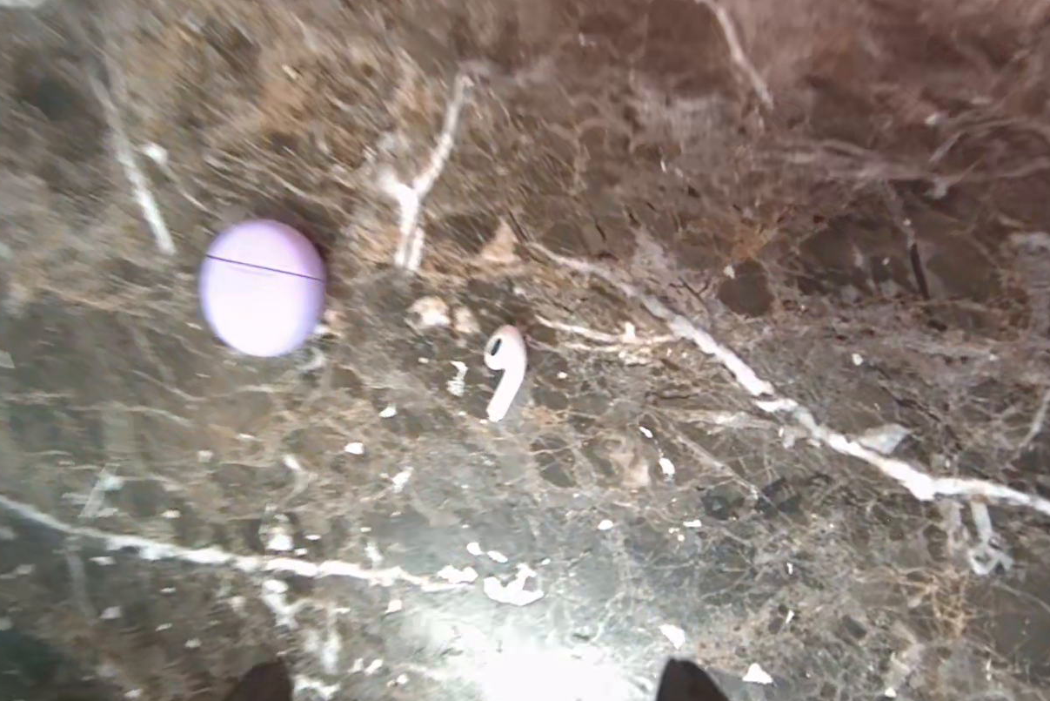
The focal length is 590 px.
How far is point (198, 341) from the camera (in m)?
0.255
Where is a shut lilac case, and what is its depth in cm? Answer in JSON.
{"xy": [263, 286], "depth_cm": 22.1}
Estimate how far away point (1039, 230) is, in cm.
17.3
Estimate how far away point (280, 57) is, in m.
0.241
